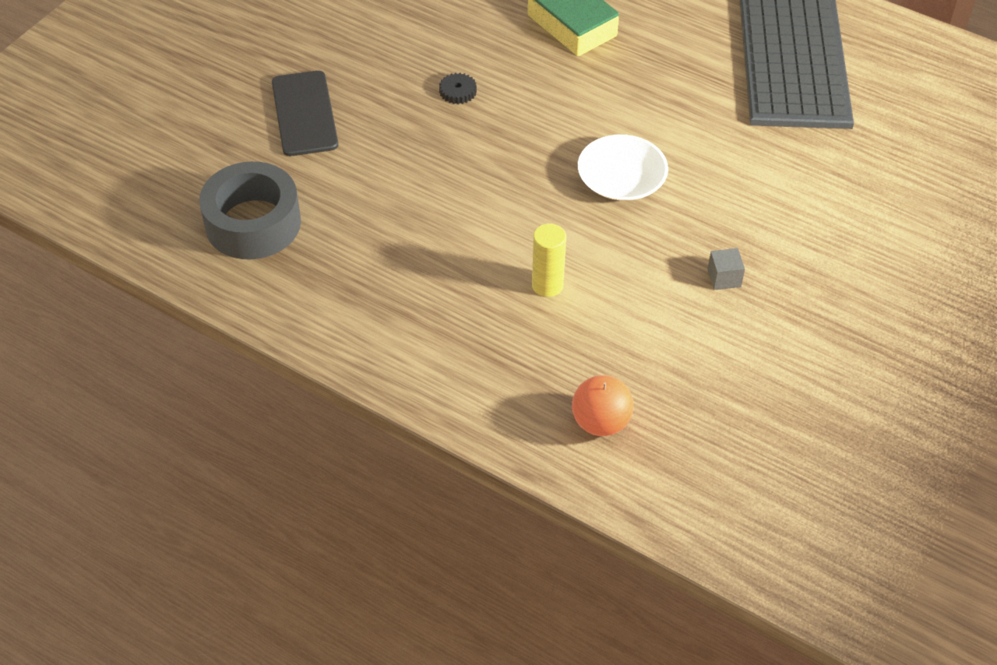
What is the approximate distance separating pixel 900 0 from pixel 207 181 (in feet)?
5.249

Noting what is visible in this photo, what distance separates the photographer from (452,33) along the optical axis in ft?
6.478

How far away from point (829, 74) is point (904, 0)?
99.3 centimetres

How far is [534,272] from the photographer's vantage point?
1671mm

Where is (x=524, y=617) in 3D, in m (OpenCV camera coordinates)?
(0.039, 0.428, 2.192)

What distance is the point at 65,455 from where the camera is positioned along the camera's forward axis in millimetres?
2366

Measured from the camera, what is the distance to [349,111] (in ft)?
6.167

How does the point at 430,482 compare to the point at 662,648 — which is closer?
the point at 662,648

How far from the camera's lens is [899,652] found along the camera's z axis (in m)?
1.420

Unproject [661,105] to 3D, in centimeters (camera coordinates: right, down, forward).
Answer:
(21.1, -29.4, 189.0)

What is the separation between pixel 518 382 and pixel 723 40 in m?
0.637

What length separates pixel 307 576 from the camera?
7.326 feet

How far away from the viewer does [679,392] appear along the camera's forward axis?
160.9cm

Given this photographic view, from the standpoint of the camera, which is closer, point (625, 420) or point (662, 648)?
point (625, 420)

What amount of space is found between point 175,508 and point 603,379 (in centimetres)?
100.6

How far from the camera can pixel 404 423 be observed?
5.192ft

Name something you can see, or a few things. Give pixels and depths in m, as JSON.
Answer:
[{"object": "phone", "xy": [304, 113], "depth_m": 1.866}, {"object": "cylinder", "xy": [548, 260], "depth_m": 1.640}]
